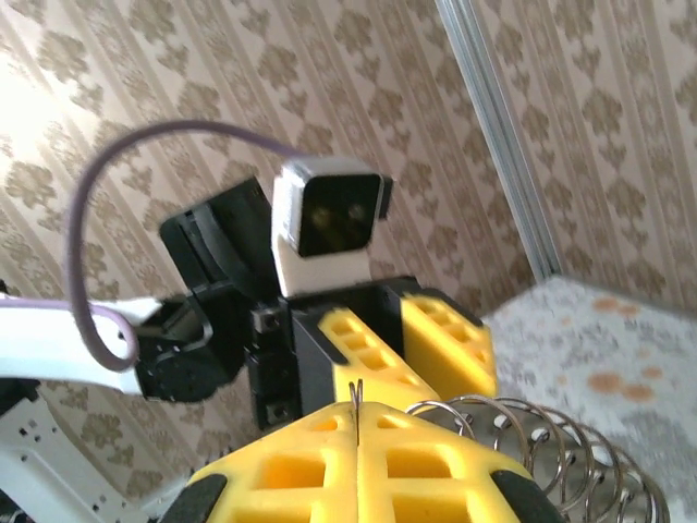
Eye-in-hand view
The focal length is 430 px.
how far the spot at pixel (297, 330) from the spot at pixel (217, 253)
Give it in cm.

approx 10.4 cm

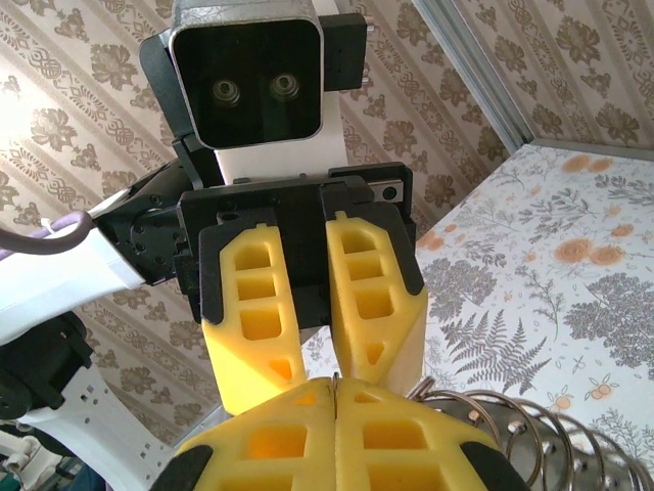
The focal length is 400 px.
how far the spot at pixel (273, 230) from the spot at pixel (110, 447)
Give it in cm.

approx 41.3 cm

